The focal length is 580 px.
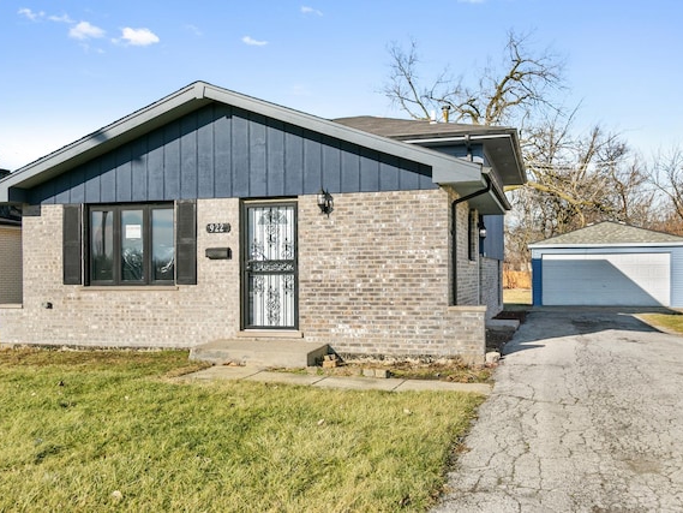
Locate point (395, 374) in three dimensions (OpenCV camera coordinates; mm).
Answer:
(732, 1591, 7852)

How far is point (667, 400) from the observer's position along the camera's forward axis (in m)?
6.31

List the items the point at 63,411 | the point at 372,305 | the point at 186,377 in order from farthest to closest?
the point at 372,305 > the point at 186,377 > the point at 63,411

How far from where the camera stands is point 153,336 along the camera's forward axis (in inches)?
395

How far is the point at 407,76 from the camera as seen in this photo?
118 ft

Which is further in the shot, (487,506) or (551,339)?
(551,339)

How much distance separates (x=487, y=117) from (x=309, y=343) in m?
27.3

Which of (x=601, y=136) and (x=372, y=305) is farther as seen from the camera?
(x=601, y=136)

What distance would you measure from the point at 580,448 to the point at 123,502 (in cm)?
343

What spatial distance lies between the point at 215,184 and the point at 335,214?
217 centimetres

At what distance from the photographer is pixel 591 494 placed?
3714mm

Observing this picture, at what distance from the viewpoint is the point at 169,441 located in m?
4.76

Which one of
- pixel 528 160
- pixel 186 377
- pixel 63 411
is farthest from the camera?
pixel 528 160

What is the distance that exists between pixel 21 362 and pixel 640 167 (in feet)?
114

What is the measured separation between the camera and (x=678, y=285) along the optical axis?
73.2 ft

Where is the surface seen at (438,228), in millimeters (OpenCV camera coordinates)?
(1464, -416, 8718)

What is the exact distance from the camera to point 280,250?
9621 millimetres

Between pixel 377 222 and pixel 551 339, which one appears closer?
pixel 377 222

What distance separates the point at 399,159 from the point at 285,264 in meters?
2.53

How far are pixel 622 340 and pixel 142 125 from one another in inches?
385

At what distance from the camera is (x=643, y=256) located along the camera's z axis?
22900 mm

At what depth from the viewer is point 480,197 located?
34.3 ft

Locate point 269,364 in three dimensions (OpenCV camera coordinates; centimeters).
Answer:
(-104, 156, 839)
